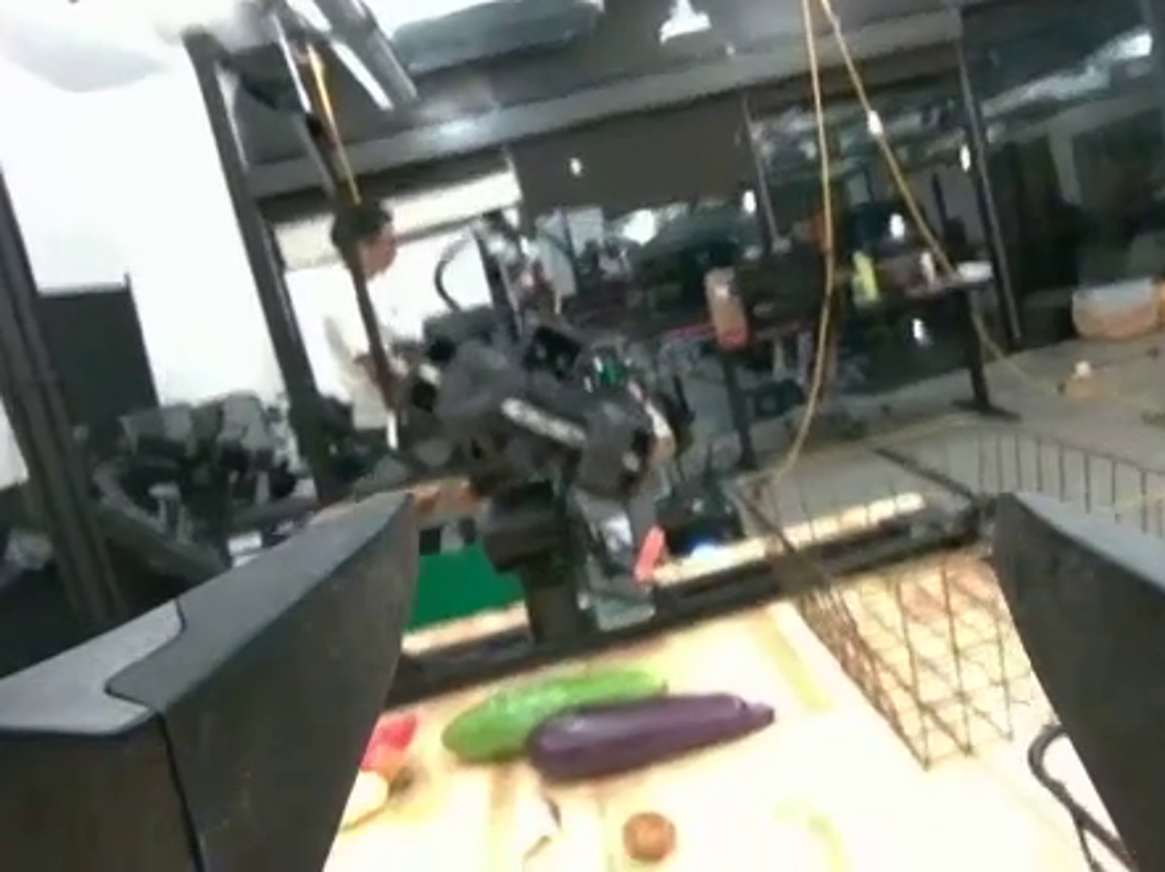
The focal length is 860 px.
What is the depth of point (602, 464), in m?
0.580
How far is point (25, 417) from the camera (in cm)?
68.2
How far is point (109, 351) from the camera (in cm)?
393.5
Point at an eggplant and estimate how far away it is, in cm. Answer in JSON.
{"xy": [612, 738], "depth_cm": 54.5}
